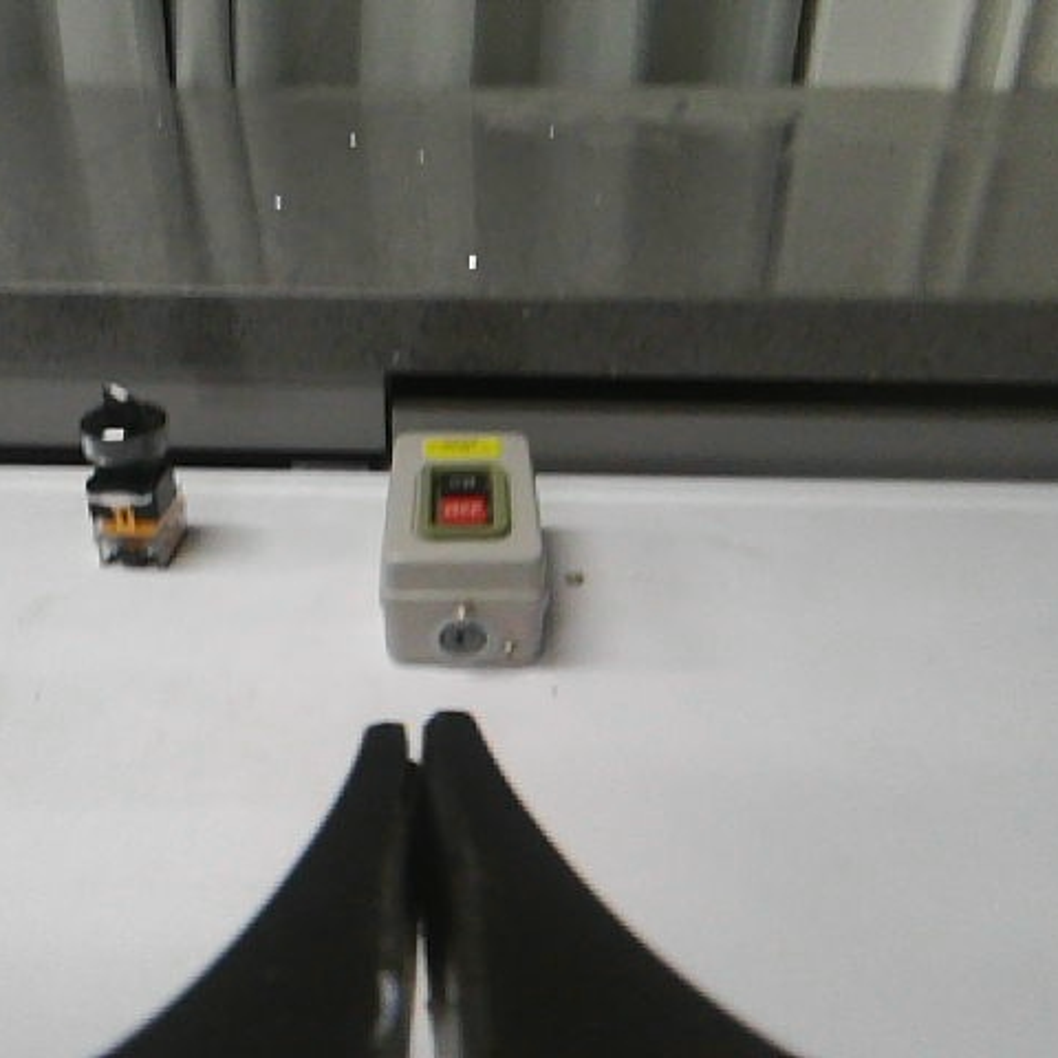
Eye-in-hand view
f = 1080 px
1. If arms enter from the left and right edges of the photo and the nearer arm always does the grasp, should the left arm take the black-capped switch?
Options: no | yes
yes
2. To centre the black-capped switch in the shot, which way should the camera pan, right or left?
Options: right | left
left
